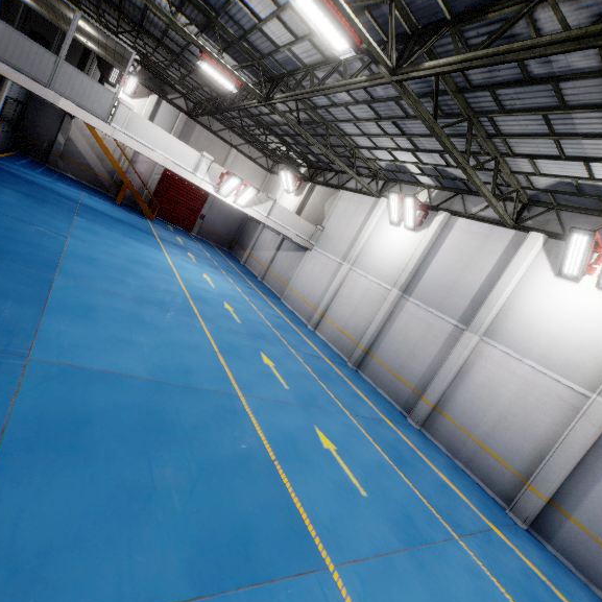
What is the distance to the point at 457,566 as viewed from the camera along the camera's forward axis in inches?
241

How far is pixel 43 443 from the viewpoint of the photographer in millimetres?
4204

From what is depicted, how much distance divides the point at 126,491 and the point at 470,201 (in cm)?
1490

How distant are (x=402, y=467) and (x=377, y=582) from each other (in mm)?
4139

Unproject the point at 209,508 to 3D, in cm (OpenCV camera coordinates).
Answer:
(-126, 286, 455)

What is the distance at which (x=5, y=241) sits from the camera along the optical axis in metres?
9.01

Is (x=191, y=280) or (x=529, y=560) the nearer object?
(x=529, y=560)

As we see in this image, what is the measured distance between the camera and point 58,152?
23.0 metres

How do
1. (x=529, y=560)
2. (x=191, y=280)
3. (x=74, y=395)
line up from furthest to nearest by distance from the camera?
(x=191, y=280), (x=529, y=560), (x=74, y=395)

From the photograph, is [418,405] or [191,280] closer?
[418,405]

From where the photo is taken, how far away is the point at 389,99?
10.7 metres

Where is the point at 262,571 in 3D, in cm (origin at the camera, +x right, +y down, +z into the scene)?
(-48, 337, 410)

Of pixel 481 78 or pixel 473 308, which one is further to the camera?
pixel 473 308

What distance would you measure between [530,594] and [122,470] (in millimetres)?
8047

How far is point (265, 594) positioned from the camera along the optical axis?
3862 millimetres

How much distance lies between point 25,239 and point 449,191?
15706mm

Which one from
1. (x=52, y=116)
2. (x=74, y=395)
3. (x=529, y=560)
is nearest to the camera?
(x=74, y=395)

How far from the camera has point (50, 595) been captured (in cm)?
292

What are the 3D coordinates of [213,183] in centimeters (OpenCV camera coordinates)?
(-441, -593, 1701)

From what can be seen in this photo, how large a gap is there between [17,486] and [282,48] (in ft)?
43.4

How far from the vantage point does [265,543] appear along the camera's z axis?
4497mm

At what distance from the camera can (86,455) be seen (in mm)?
4355

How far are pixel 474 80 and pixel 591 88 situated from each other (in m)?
2.43
